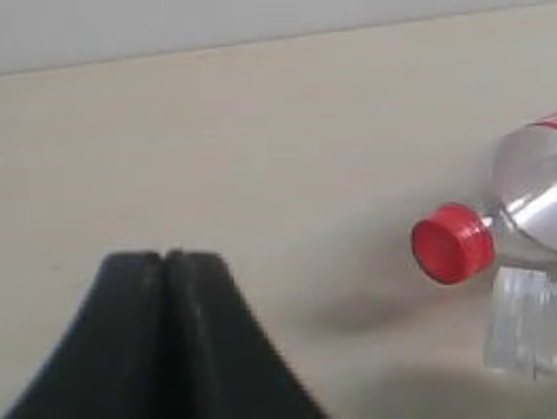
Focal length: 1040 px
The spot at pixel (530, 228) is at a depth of 0.494 metres.
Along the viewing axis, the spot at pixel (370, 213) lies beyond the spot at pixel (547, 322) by 0.080 metres.
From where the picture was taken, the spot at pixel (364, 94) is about 0.666 metres away.
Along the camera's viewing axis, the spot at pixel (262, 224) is 0.539 metres out.
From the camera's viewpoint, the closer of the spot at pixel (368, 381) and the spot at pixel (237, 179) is the spot at pixel (368, 381).
